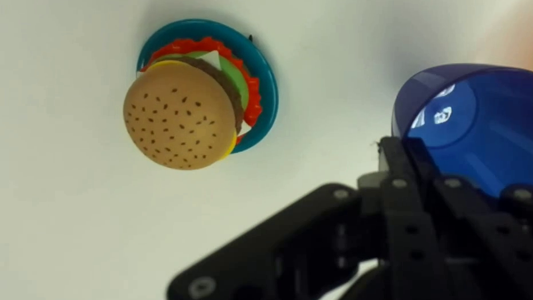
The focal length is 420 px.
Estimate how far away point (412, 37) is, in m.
0.26
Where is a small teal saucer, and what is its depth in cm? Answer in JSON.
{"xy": [194, 29], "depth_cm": 26.3}
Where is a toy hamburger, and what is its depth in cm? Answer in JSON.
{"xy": [192, 108], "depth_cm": 22.8}
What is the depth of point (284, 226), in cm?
10.6
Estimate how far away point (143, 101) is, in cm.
22.8
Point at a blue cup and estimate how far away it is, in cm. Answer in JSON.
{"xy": [522, 145], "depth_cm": 19.0}
